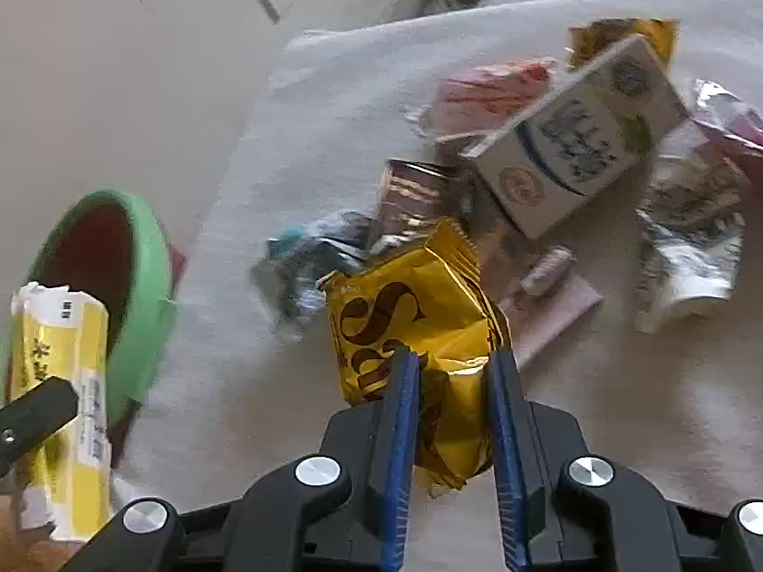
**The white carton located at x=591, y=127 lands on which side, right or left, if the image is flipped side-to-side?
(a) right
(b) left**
b

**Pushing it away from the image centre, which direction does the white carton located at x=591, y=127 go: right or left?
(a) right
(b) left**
a

